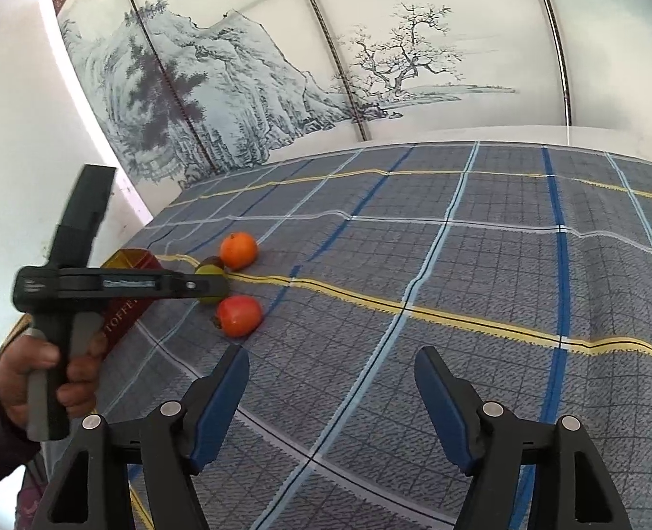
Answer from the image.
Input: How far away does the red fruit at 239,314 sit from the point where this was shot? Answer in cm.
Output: 21.0 centimetres
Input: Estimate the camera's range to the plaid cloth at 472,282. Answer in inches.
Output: 7.3 inches
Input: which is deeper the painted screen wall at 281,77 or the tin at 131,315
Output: the painted screen wall
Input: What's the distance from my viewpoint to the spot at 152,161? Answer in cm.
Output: 92.0 centimetres
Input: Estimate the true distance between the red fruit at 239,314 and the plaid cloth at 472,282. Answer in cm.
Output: 16.9 centimetres
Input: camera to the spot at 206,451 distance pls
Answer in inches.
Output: 2.4 inches
